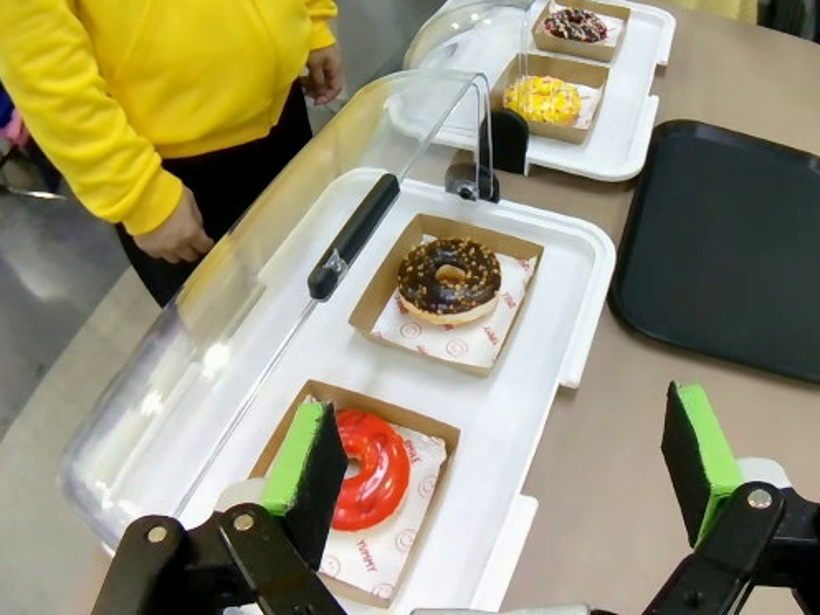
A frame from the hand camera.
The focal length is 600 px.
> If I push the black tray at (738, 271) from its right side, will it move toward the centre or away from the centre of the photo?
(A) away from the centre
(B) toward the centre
B
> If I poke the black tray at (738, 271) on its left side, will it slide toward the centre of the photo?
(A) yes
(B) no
B
